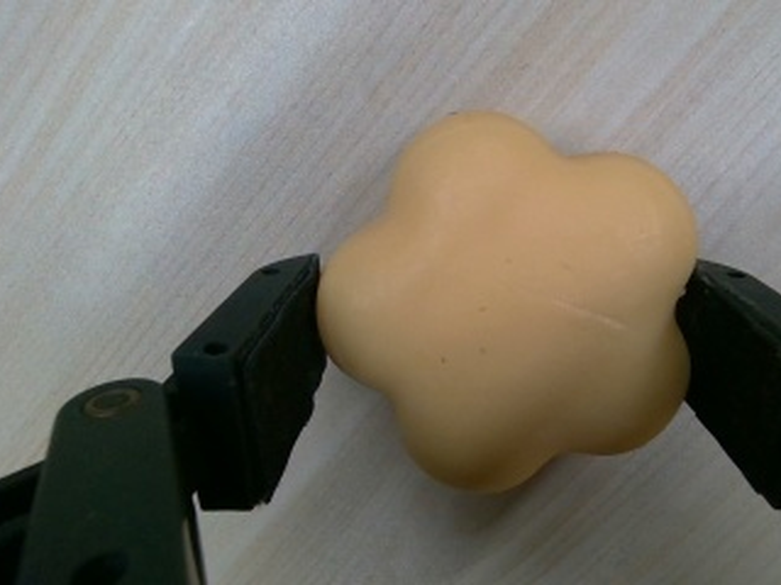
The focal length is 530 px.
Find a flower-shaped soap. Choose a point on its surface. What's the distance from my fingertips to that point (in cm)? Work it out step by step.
Where the fingertips would meet: at (511, 302), depth ≈ 11.2 cm
Flower-shaped soap: at (501, 291), depth ≈ 7.5 cm
Ahead = object depth − fingertip depth = 7.5 − 11.2 = -3.7 cm
Right of the fingertips ≈ -0.5 cm
Down from the fingertips ≈ -0.2 cm
Total distance = √(ahead² + right² + down²) = √((-3.7)² + (-0.5)² + (-0.2)²) = 3.7 cm
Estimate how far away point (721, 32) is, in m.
0.11
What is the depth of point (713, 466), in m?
0.12
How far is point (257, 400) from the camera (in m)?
0.07
